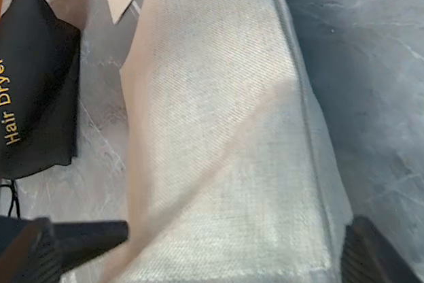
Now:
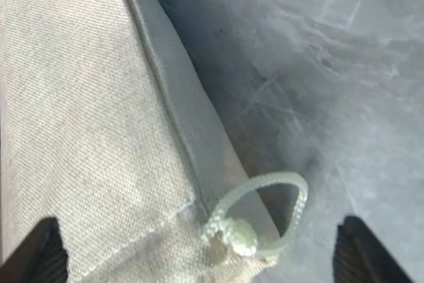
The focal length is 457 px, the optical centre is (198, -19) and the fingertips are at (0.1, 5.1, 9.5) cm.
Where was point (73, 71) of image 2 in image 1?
[229, 109]
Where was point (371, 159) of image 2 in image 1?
out of view
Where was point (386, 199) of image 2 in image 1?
out of view
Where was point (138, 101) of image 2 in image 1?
[291, 152]
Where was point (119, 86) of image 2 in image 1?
[276, 129]
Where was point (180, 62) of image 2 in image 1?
[323, 131]
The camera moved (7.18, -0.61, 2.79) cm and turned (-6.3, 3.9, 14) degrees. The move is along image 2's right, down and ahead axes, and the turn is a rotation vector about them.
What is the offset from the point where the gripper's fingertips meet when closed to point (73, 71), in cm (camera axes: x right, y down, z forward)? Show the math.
In image 1: (229, 109)
Lens distortion: small
With the camera's turn undone = (229, 109) rotated by (6.3, -3.9, -14) degrees = (221, 49)
Disparity in x = 221 - 73 = 148 px
Pixels from centre = 221 - 198 = 23 px
Depth = (focal length × move right - pixels from centre × move ahead) / disparity = (457 × 7.18 - 23 × 2.79) / 148 = (3281.26 - 64.17) / 148 = 3217.09 / 148 = 21.7 cm
Right of the camera ≈ -6.0 cm
Down from the camera ≈ 4.0 cm
Offset = (right, down, depth) - fingertips = (-6.0, 4.0, 21.7) - (0.1, 5.1, 9.5) = (-6.1, -1.1, 12.2) cm
Would the fingertips close on that exact spot? no
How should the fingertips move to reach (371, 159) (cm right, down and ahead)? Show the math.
In image 1: out of view, so can't triangulate
Depth by eye ≈ 17.0 cm
Right of the camera ≈ 6.4 cm
Down from the camera ≈ 6.2 cm
Offset = (right, down, depth) - fingertips = (6.4, 6.2, 17.0) - (0.1, 5.1, 9.5) = (6.3, 1.1, 7.5) cm
Would the fingertips close on that exact spot? no
